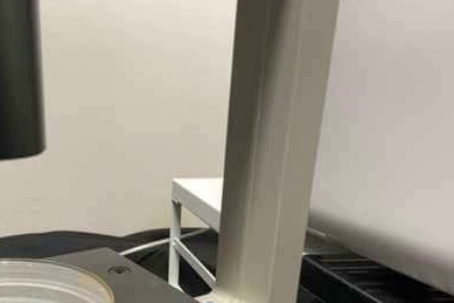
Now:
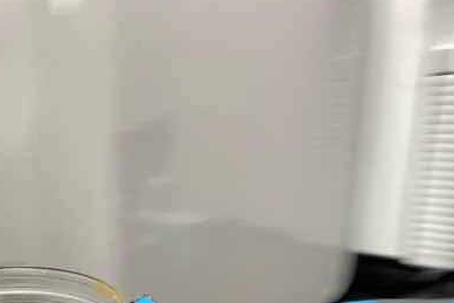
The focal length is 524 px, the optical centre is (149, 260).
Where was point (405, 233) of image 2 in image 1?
out of view
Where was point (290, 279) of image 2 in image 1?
out of view
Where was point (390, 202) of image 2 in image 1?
out of view
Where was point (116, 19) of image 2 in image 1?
out of view
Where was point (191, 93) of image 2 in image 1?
out of view
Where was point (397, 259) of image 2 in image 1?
out of view
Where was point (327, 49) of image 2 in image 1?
out of view
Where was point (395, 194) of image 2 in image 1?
out of view
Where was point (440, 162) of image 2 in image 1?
out of view
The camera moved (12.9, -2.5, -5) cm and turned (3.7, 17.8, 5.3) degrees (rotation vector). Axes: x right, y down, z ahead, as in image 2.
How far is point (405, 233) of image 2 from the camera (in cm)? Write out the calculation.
Same point in image 1: out of view, so can't triangulate
Depth by eye ≈ 47.1 cm
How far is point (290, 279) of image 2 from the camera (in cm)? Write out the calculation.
Same point in image 1: out of view, so can't triangulate
Depth by eye ≈ 41.7 cm
